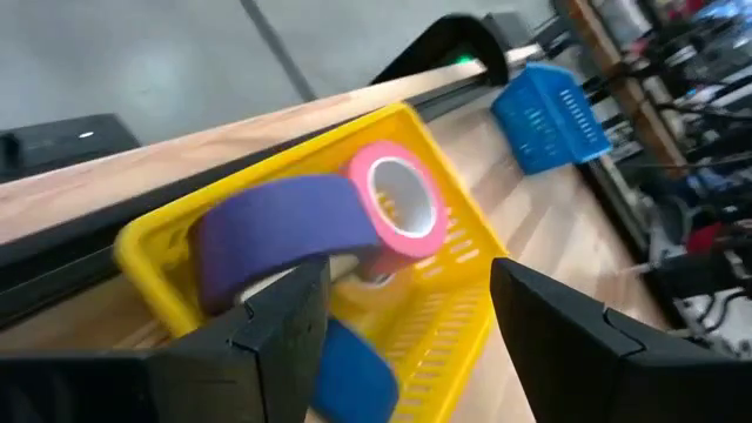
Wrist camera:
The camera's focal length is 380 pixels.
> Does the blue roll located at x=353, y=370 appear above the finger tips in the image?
No
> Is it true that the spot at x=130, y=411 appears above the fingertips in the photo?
No
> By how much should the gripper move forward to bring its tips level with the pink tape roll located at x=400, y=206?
7.6 cm
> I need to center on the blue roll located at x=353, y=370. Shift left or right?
Left
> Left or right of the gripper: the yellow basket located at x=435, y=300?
Right
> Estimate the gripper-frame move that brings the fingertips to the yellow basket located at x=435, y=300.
Right 2.1 cm, down 6.1 cm and forward 8.6 cm
